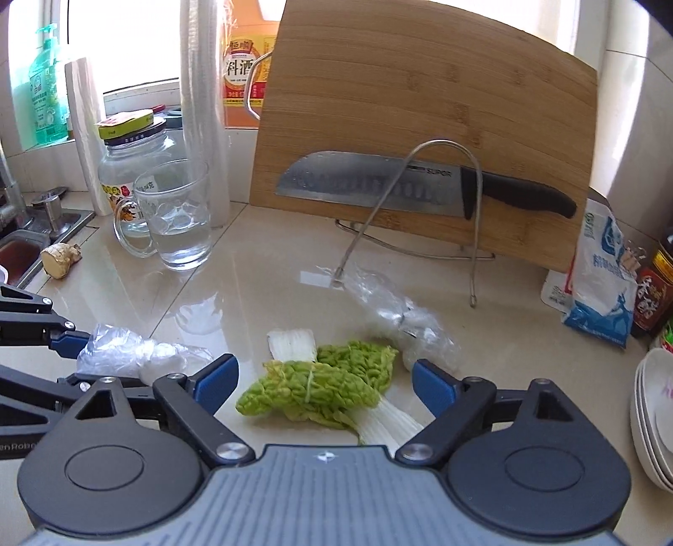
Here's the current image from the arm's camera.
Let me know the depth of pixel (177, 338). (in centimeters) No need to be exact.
25 centimeters

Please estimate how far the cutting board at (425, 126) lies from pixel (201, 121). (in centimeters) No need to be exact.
23 centimeters

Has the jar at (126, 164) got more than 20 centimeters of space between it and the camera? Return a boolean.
True

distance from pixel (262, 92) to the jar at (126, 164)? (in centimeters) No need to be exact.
18 centimeters

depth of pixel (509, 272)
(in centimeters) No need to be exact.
35 centimeters

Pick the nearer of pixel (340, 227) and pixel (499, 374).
Pixel (499, 374)

